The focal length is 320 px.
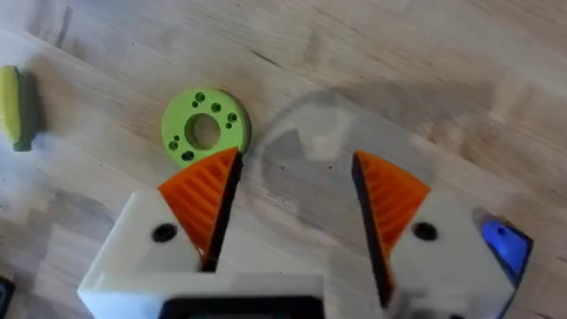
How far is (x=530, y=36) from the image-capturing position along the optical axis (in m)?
0.304

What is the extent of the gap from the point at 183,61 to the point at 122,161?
0.131 meters

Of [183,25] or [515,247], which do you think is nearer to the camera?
[515,247]

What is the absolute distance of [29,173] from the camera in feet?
1.233

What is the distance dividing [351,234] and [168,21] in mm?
294

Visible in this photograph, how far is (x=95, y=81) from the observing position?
35.5 centimetres

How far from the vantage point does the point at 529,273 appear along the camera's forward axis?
1.077 feet

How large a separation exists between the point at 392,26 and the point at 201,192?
253mm

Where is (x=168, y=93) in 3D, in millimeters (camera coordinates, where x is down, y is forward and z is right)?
(-66, 347, -127)

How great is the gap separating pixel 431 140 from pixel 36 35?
0.437m

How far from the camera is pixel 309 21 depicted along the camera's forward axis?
324 millimetres

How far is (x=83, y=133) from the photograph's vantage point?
0.363 meters

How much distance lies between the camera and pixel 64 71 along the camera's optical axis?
357 mm

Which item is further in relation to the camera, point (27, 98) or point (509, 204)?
point (27, 98)

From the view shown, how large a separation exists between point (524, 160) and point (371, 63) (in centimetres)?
17.7

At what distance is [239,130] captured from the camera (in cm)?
32.3

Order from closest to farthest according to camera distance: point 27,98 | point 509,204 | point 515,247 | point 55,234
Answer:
point 515,247
point 509,204
point 27,98
point 55,234

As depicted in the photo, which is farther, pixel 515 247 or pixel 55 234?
pixel 55 234

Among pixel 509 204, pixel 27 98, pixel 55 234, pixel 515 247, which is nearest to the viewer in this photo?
pixel 515 247

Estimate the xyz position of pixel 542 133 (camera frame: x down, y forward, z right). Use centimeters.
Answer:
(-2.1, 31.2, 24.6)

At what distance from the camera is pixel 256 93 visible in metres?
0.337

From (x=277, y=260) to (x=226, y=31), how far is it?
0.250m

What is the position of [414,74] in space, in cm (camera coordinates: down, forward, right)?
(-7.9, 31.9, 12.4)
